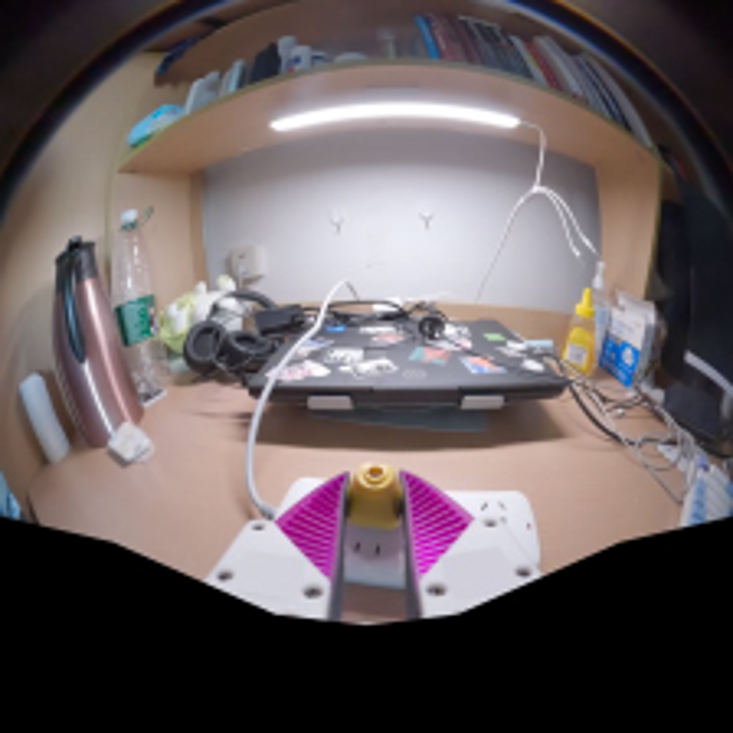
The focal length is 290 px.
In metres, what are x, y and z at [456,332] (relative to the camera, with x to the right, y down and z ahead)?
(0.135, -0.051, 0.416)

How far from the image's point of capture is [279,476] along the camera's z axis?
24.5 cm

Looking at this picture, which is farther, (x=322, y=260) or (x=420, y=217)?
(x=322, y=260)

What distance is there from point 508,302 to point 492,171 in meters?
0.35

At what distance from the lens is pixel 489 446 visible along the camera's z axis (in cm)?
27.0

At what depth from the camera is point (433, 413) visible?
1.079 ft

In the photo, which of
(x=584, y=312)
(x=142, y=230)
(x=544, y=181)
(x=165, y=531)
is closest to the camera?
(x=165, y=531)

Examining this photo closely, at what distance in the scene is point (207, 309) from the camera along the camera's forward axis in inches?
18.72

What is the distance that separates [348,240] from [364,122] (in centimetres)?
31.5

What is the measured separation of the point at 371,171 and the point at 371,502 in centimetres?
69.9

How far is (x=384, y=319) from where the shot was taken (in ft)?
1.59

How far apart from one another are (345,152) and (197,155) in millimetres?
359

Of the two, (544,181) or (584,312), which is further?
(544,181)

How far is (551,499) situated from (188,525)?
31.6 cm

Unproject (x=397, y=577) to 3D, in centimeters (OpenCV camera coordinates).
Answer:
(1.8, 12.4, 13.3)

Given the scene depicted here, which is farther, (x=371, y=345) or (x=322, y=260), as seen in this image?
(x=322, y=260)

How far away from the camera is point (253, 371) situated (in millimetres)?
390

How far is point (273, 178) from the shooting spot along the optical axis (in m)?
0.60

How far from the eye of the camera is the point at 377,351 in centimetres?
35.6

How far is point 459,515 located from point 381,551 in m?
0.07

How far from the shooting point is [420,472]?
246 mm

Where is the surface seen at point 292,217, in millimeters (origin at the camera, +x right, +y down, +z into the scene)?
(-190, -379, 646)

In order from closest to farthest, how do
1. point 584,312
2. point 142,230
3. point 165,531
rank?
point 165,531 → point 584,312 → point 142,230
